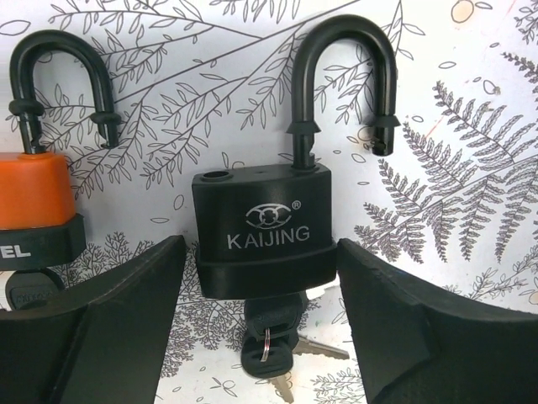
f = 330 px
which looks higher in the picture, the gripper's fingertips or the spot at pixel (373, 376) the gripper's fingertips
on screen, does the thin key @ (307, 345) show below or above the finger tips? below
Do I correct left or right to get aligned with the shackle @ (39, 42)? left
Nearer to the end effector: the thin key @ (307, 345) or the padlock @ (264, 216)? padlock
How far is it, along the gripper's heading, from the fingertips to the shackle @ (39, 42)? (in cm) 3.1
